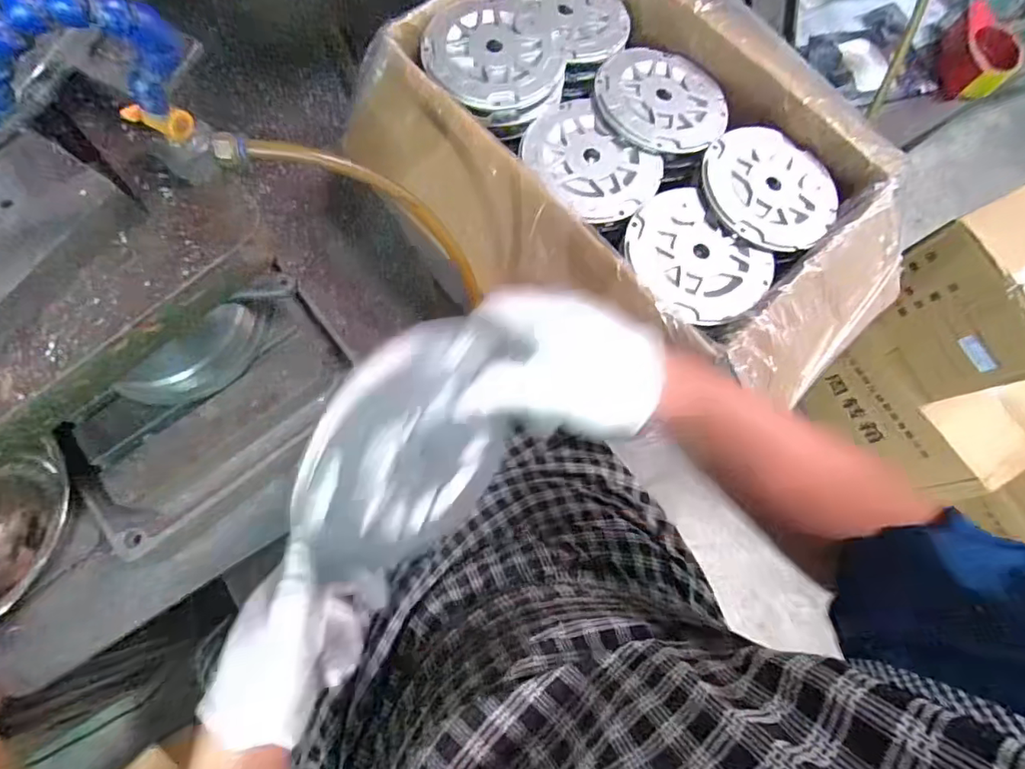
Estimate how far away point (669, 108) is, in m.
0.54
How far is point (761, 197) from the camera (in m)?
0.51
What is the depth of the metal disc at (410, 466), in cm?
28.7
